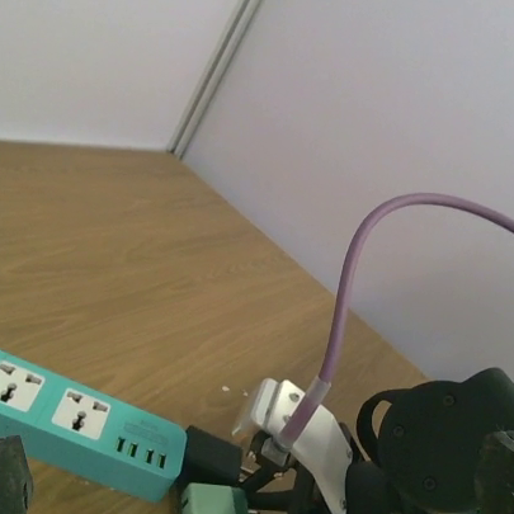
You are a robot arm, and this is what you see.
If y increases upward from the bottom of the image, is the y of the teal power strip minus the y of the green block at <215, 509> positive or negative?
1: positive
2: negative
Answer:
1
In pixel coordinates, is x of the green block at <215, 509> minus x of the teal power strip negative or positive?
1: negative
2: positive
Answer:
2
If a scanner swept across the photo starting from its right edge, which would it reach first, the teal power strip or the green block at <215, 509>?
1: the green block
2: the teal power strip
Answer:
1
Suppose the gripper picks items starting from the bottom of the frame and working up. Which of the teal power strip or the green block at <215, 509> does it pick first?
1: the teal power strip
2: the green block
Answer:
2
